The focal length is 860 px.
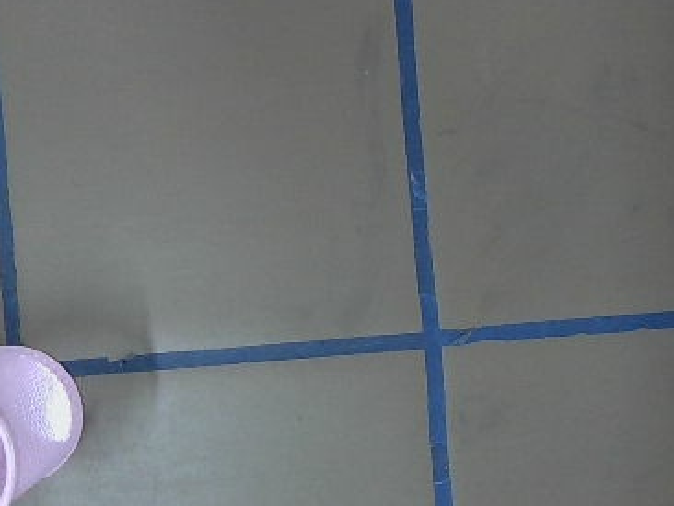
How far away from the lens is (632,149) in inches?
19.12

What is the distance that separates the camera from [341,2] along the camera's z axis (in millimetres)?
492

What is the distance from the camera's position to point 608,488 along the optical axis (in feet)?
1.64

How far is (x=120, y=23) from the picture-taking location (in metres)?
0.50

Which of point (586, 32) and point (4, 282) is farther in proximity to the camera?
point (4, 282)

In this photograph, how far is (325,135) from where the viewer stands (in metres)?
0.50

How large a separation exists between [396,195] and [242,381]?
142mm

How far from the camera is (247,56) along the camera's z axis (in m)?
0.50

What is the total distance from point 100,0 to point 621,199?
0.32 metres

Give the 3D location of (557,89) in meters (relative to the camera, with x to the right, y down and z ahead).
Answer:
(0.127, -0.095, 0.486)

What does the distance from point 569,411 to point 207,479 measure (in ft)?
0.71

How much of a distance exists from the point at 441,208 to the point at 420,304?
2.26 inches

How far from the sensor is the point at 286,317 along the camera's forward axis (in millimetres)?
507

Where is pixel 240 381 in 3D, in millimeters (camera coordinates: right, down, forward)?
(-57, 76, 511)

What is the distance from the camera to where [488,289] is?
497 millimetres

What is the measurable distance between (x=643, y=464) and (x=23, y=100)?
0.42m

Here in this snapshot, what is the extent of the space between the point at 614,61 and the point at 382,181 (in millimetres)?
151

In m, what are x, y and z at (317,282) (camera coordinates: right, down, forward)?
(-0.011, 0.017, 0.504)

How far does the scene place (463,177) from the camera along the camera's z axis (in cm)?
49.4
